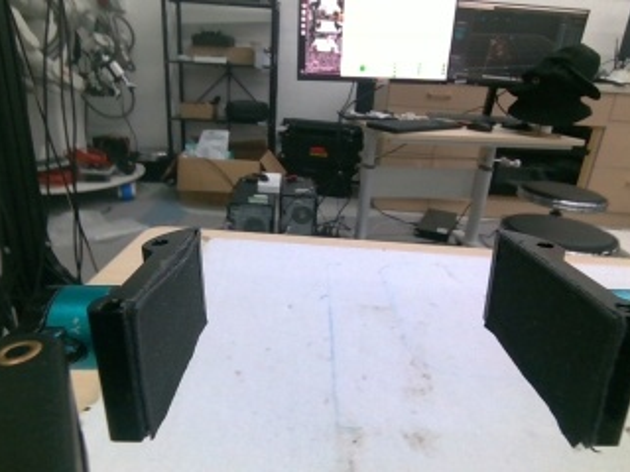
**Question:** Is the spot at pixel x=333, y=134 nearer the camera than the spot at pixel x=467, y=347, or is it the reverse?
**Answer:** the spot at pixel x=467, y=347

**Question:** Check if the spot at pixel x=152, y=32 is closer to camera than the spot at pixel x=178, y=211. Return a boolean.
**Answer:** false

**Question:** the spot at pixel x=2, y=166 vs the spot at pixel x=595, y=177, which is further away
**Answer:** the spot at pixel x=595, y=177

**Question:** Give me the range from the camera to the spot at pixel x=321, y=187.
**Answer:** 2.95 m

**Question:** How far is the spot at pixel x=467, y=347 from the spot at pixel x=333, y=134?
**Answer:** 2.61 m

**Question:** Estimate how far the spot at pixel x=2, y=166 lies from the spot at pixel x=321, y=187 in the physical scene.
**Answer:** 2.13 m

